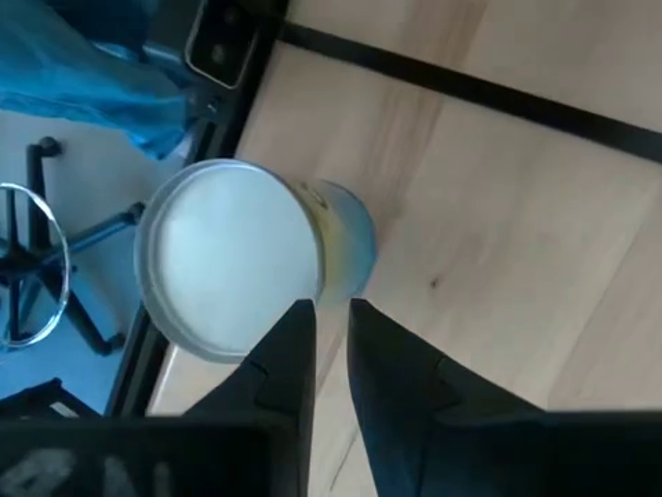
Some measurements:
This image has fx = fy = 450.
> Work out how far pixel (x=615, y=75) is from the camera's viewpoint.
193 millimetres.
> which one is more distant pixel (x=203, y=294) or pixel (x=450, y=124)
Pixel (x=450, y=124).
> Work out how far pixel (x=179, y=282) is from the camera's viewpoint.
148 millimetres.
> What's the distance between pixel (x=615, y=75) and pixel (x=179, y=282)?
193 millimetres.
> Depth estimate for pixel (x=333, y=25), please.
228 millimetres.
